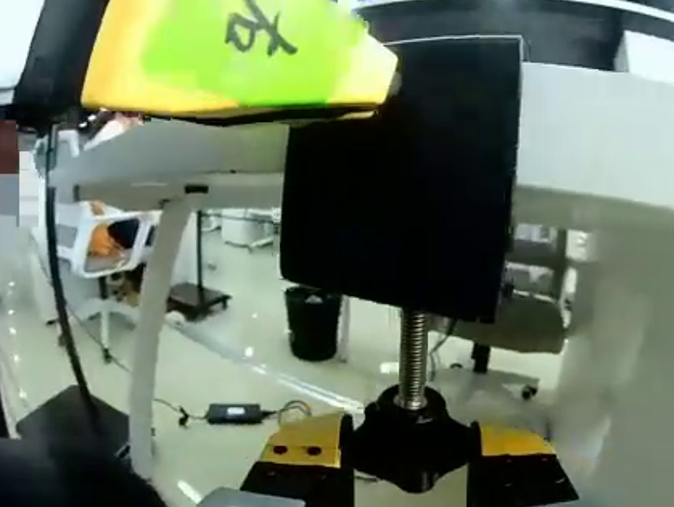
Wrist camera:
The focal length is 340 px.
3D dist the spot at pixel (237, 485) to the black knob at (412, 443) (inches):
35.5
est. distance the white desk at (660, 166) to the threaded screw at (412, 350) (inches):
2.9
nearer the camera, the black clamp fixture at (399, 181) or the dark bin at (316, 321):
black clamp fixture
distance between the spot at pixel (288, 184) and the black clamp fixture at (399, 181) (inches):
1.1
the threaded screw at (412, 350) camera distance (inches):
3.4
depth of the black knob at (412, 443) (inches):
3.3
